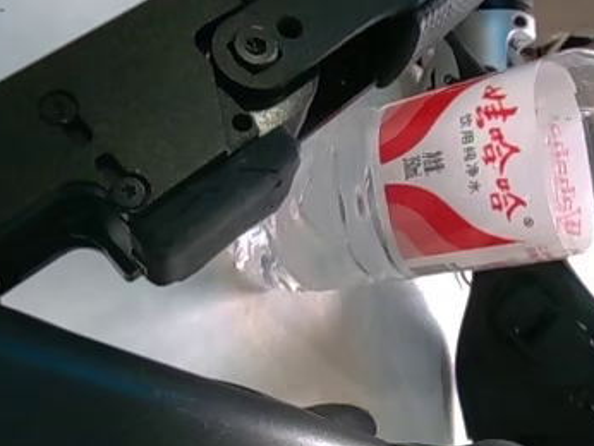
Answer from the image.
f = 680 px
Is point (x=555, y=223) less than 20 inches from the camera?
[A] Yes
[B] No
[A]
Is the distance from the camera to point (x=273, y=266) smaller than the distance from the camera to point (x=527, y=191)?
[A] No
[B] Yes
[A]
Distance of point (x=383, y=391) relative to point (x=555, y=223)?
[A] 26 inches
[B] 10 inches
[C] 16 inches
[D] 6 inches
[D]
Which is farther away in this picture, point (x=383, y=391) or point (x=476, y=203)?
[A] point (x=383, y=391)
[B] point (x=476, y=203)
[A]
